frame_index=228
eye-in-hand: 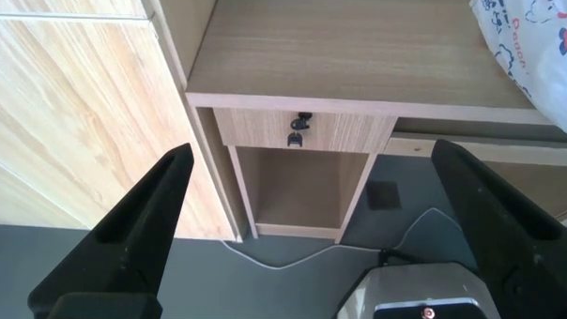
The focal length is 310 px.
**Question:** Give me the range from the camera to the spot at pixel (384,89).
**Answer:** 446 mm

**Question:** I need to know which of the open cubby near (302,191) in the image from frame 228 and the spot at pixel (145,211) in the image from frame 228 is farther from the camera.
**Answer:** the open cubby near (302,191) in the image from frame 228

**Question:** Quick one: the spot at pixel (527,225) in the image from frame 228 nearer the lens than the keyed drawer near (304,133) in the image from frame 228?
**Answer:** yes

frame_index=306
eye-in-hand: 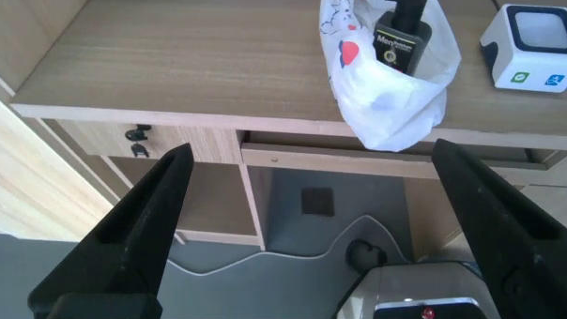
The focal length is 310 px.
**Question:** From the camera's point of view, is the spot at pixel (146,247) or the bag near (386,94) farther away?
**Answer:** the bag near (386,94)

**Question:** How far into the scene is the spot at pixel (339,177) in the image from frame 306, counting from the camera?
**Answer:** 1159 mm

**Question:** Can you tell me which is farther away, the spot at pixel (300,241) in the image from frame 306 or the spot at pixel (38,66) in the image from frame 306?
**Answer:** the spot at pixel (300,241) in the image from frame 306

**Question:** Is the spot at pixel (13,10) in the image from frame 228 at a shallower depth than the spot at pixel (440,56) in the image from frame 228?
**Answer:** yes

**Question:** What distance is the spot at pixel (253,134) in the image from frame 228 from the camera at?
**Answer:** 529 mm

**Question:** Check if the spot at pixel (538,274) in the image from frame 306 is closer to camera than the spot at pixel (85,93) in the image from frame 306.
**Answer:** yes

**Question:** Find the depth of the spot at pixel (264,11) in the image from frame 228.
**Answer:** 548 mm

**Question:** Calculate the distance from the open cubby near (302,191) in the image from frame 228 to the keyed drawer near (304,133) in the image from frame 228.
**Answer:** 516 mm

